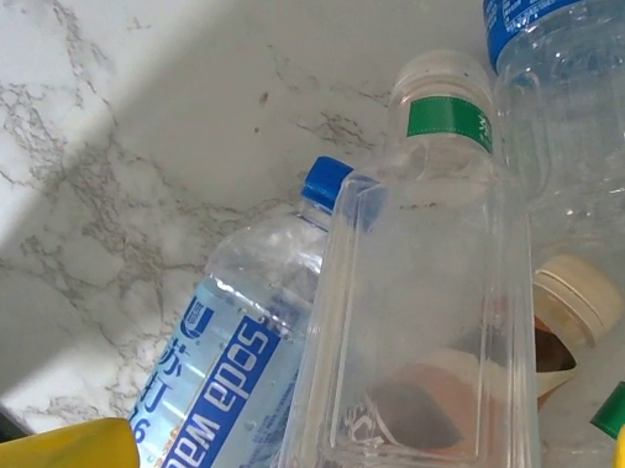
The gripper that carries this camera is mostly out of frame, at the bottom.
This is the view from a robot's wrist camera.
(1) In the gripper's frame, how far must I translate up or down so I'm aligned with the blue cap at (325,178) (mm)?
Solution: It's 24mm up in the gripper's frame.
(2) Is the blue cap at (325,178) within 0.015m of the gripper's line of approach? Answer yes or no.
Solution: No
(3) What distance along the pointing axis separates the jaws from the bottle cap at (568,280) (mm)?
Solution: Close to 82mm.
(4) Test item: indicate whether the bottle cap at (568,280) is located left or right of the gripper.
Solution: Confirmed: right.
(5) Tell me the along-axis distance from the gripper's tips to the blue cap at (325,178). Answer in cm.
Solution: Close to 10.7cm.
